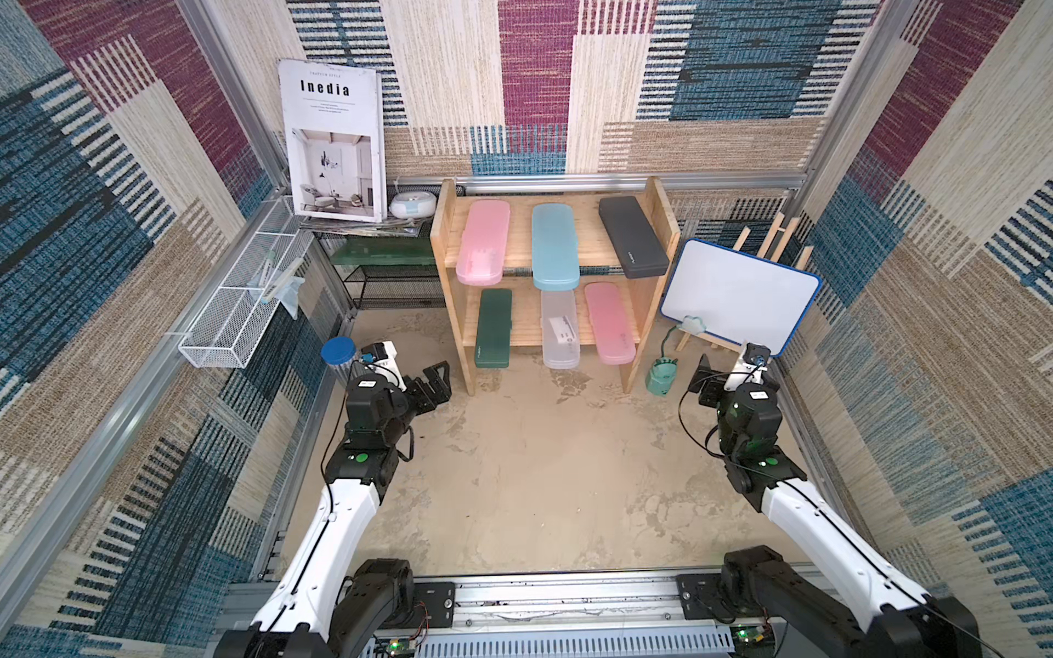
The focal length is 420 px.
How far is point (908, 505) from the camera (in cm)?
74.3
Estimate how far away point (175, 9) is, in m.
0.68
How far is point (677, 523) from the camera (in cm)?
83.6
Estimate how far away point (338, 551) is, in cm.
47.0
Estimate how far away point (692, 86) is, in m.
0.82
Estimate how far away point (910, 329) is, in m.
0.73
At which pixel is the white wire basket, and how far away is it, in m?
(227, 332), 0.719 m
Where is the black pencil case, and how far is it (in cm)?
(640, 253), 66.8 cm
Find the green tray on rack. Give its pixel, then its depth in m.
(355, 250), 1.015 m
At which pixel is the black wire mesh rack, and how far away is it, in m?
(369, 287), 1.200 m
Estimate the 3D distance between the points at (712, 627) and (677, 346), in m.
0.62
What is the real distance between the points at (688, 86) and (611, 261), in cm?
42.0
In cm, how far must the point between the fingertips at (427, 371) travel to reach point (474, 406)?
24.0
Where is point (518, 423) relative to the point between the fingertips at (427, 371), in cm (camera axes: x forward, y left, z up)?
18.6, -17.1, -13.6
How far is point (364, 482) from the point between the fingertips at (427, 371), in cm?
29.3
